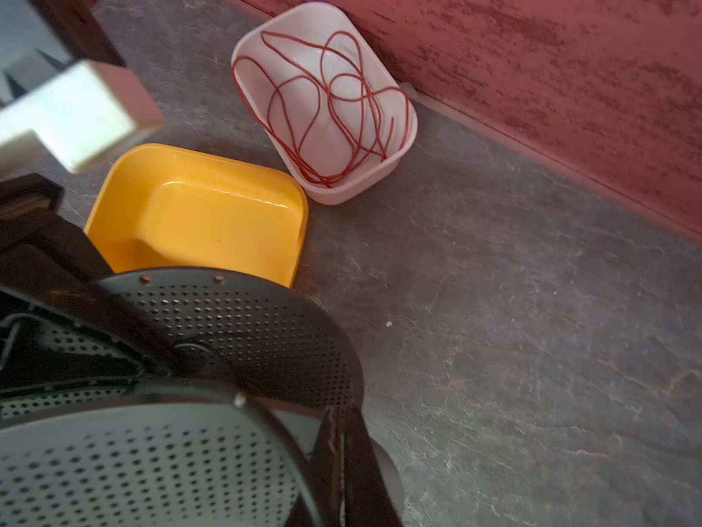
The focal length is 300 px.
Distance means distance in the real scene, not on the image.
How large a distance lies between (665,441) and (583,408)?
87 mm

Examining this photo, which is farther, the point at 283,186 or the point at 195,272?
the point at 283,186

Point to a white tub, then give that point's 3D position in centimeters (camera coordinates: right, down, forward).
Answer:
(399, 150), at (5.5, -12.2, 34.2)

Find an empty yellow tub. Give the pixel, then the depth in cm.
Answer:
(203, 218), 38.7 cm

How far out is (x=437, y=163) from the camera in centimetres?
41.1

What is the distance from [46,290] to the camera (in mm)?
105

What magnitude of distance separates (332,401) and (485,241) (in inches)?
11.68

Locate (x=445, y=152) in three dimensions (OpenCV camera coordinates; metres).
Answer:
(0.129, -0.145, 0.414)

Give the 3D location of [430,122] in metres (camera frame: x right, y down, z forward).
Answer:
(0.112, -0.189, 0.423)

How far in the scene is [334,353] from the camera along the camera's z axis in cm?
16.8

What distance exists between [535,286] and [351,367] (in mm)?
307

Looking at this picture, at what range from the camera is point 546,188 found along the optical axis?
40.5cm

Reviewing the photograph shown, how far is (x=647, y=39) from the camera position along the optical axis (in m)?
0.270

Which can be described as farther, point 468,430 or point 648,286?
point 648,286

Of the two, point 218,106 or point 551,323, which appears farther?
point 218,106

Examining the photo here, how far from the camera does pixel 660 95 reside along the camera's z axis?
30.1 centimetres

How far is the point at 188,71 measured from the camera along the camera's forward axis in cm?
44.0

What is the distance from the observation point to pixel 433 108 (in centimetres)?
43.1
